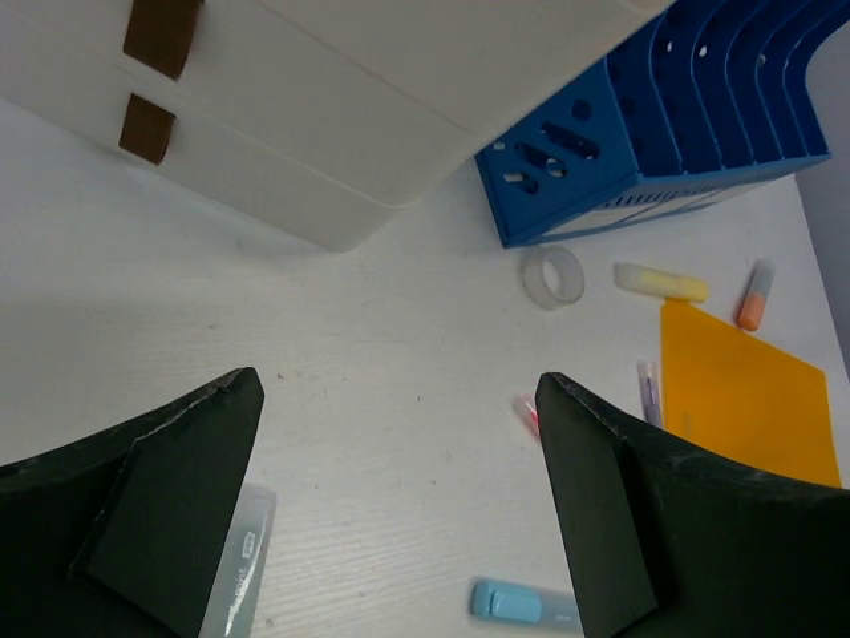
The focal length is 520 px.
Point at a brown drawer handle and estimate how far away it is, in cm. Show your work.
Pixel: (161, 29)
Endpoints: (129, 25), (192, 41)
Size in pixels = √((192 - 129)² + (41 - 25)²) = 65 px
True size ≈ 2.2 cm
Depth = focal length × true size / size in pixels = 520 × 2.2 / 65 = 17.6 cm
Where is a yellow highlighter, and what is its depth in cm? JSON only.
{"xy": [632, 278], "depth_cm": 48.0}
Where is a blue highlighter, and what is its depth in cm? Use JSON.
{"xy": [500, 601], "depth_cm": 33.1}
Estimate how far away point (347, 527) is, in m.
0.308
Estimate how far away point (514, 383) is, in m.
0.395
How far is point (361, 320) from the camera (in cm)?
34.1
